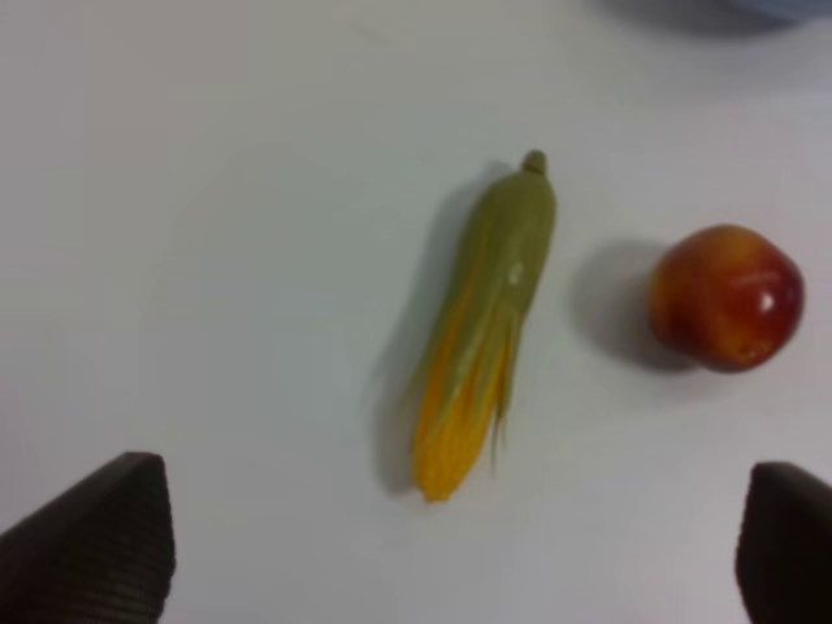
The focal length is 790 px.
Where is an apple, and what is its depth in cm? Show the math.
Position in the image: (726, 291)
Edge pixels: (694, 359), (758, 234)
Size in pixels = √((758 − 694)² + (359 − 234)²) = 140 px
Actual size ≈ 7.1 cm
Distance from the camera = focal length × actual size / size in pixels = 790 × 7.1 / 140 = 40.1 cm
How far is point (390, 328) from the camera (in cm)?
44.7
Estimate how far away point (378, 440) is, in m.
0.435
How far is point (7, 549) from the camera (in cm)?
9.4
